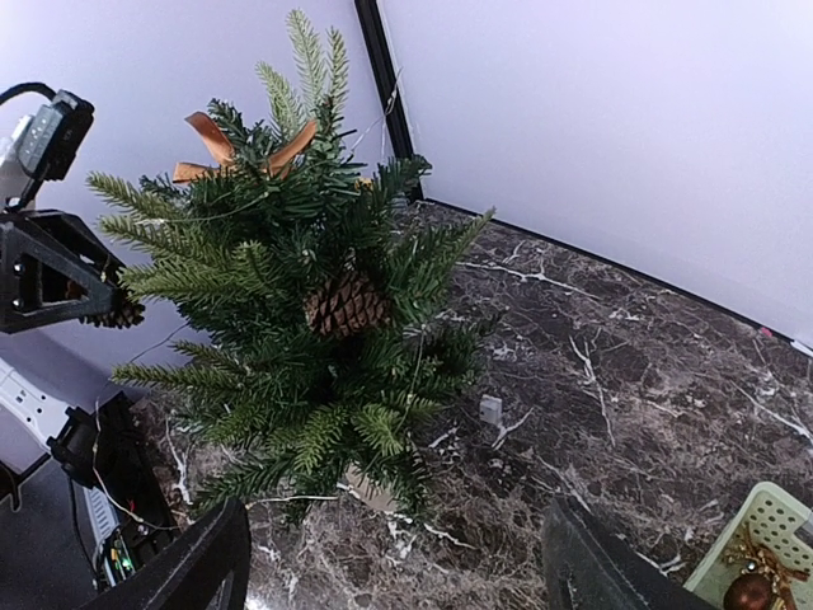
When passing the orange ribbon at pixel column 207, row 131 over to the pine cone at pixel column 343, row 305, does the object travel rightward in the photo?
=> yes
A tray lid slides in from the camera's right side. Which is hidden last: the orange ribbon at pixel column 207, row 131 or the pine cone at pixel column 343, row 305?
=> the orange ribbon
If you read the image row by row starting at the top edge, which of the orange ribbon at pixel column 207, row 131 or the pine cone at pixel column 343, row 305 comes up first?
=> the orange ribbon
